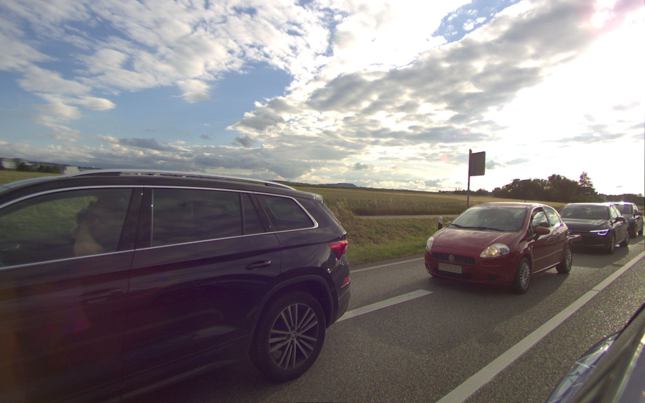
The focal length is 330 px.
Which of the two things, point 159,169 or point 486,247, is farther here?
point 486,247

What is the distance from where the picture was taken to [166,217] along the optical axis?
232 cm

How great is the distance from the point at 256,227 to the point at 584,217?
457 inches

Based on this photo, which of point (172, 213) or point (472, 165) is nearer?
point (172, 213)

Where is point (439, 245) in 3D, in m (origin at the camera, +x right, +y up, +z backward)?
(2.12, -0.80, -5.82)

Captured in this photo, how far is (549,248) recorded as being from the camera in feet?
20.1

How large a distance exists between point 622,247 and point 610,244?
212 centimetres

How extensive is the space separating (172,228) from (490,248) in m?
5.01

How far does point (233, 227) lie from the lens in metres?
2.73

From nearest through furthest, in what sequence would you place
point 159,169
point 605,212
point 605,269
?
point 159,169, point 605,269, point 605,212

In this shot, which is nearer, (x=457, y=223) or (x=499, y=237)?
(x=499, y=237)

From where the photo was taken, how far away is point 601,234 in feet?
31.3

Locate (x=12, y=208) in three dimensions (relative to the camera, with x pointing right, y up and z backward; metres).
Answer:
(-1.63, -0.06, -1.78)

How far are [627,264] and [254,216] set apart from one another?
30.8 ft

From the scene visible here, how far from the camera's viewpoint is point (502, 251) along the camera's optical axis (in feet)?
17.4

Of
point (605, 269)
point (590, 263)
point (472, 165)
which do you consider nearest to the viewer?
point (605, 269)

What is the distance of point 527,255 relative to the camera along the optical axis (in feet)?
18.2

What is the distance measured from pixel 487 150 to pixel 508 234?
1002 cm

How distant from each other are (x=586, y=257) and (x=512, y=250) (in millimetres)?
5467

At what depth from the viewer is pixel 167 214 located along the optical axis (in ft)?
7.84

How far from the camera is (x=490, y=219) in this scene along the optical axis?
23.5ft

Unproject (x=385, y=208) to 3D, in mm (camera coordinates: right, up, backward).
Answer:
(4341, -691, -21650)

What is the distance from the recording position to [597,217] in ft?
33.5
